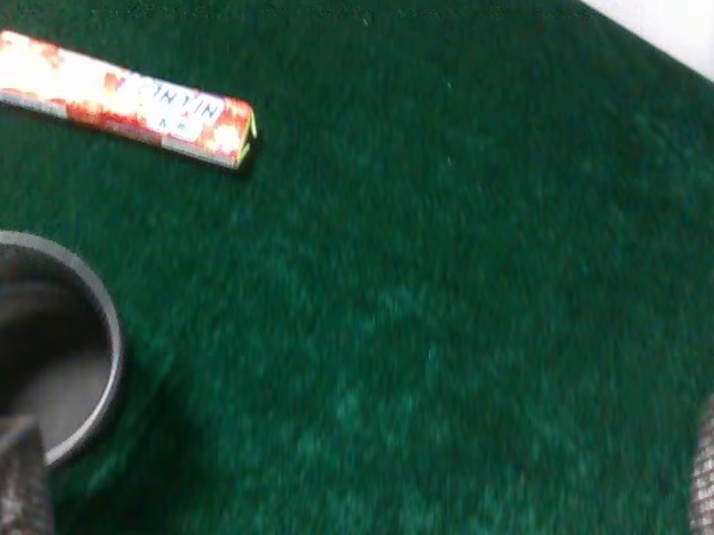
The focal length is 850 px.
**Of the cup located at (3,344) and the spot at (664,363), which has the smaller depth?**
That would be the cup located at (3,344).

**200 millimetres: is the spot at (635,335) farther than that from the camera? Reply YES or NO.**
YES.

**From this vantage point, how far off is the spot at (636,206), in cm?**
About 49.2 centimetres from the camera.

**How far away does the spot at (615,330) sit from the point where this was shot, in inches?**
Estimated at 18.6 inches.

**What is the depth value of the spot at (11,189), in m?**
That's 0.417 metres.

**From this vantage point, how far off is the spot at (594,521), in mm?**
Roughly 445 millimetres from the viewpoint.

